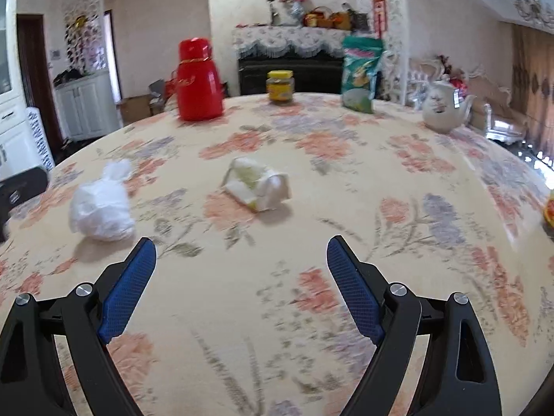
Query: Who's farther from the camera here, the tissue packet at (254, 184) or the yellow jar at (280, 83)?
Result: the yellow jar
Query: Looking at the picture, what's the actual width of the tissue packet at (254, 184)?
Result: 54 millimetres
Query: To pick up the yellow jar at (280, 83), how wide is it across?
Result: 89 millimetres
